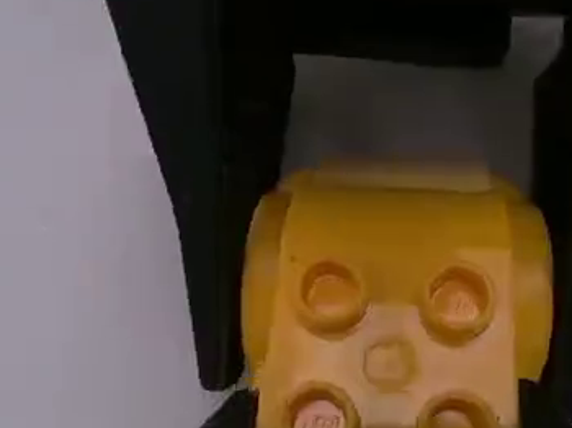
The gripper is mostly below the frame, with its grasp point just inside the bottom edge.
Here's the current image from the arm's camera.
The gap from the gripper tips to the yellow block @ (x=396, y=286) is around 22 millimetres.
